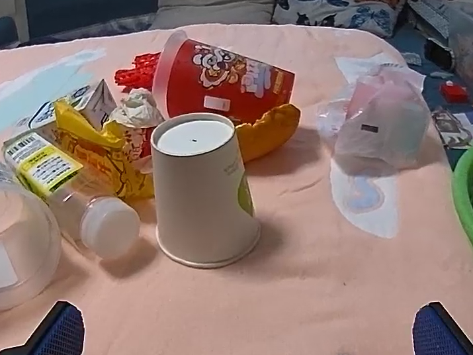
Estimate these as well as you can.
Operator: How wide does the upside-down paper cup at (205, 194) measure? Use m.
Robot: It's about 0.059 m across.
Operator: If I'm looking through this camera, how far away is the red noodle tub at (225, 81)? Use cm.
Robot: The red noodle tub at (225, 81) sits about 33.6 cm away.
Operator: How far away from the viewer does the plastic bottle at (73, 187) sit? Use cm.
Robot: Roughly 26.6 cm from the viewpoint.
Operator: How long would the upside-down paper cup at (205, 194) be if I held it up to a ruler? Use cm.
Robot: About 10.3 cm.
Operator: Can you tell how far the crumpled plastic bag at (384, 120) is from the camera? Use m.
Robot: 0.323 m, roughly.
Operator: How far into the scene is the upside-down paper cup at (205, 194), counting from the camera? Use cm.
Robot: It's about 24.2 cm away.
